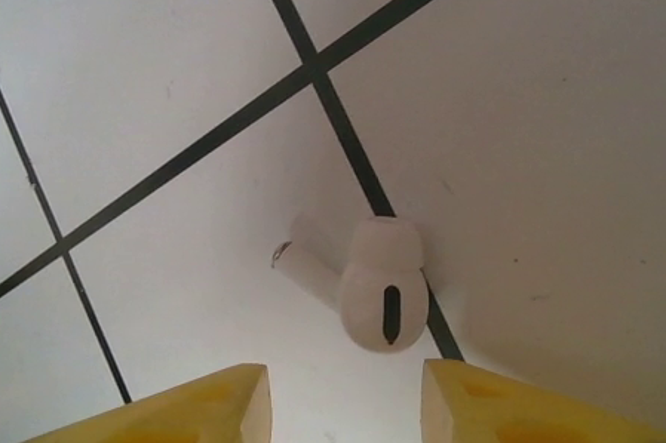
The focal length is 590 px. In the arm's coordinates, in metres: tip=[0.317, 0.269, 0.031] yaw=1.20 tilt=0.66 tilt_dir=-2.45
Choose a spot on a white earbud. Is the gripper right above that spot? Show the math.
White earbud: at (381, 295)
Going straight down, the gripper lands at: (392, 355)
Offset right in the picture ≈ -0.002 m
Offset up in the picture ≈ 0.011 m
Picture right, in the arm's axes = (cos(yaw), sin(yaw)) = (cos(1.20), sin(1.20)) = (0.362, 0.932)
Picture up, in the arm's axes = (-sin(yaw), cos(yaw)) = (-0.932, 0.362)
Move = offset right × picture right + offset up × picture up = -0.002 × (0.362, 0.932) + 0.011 × (-0.932, 0.362) = (-0.011, 0.002) m
Target = tip + move = (0.317, 0.269) + (-0.011, 0.002) = (0.306, 0.271) m
Distance to move = √((-0.011)² + 0.002²) = 0.011 m
Lined up (within 0.02 m)? 0.011 < 0.02, so yes
